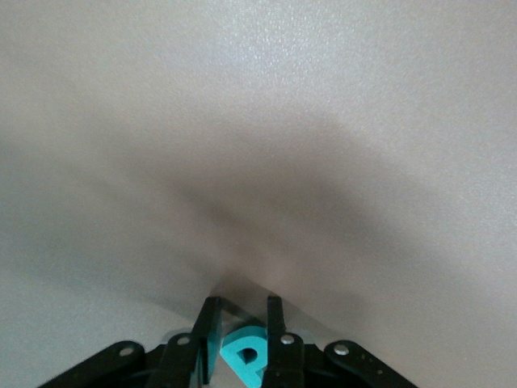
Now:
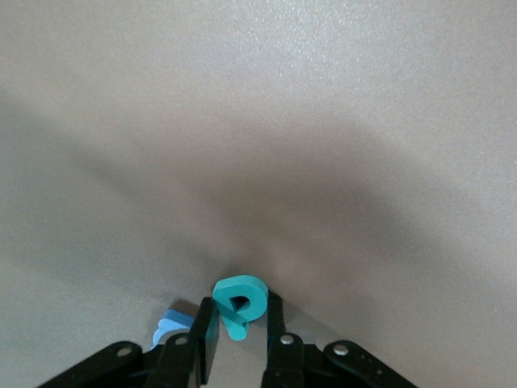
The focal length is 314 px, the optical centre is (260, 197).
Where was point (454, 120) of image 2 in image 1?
[427, 198]
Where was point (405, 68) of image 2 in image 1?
[384, 154]
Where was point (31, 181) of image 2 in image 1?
[29, 246]
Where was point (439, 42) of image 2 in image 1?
[414, 133]
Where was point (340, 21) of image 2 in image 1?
[327, 113]
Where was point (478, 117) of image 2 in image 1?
[448, 196]
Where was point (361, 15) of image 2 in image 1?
[346, 109]
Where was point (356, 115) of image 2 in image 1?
[341, 193]
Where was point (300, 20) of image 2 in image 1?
[291, 111]
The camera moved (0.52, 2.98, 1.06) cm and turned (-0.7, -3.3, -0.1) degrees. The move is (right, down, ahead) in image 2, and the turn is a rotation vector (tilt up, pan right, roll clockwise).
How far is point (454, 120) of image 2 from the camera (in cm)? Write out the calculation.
Match in image 1: (427, 198)
Lens distortion: small
Without the rotation = (427, 198) rotated by (0.7, 3.3, 0.1) degrees = (451, 194)
Shift in y = 194 − 120 = 74 px
Pixels from centre = 194 − 197 = -3 px
Depth = (focal length × move down − pixels from centre × move ahead) ÷ shift = (314 × 2.98 − (-3) × 1.06) ÷ 74 = (935.72 − (-3.18)) ÷ 74 = 938.9 ÷ 74 = 12.7 cm
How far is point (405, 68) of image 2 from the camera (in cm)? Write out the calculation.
Match in image 1: (384, 154)
Lens distortion: small
Without the rotation = (384, 154) rotated by (0.7, 3.3, 0.1) degrees = (406, 149)
Shift in y = 149 − 68 = 81 px
Pixels from centre = 149 − 197 = -48 px
Depth = (focal length × move down − pixels from centre × move ahead) ÷ shift = (314 × 2.98 − (-48) × 1.06) ÷ 81 = (935.72 − (-50.88)) ÷ 81 = 986.6 ÷ 81 = 12.2 cm
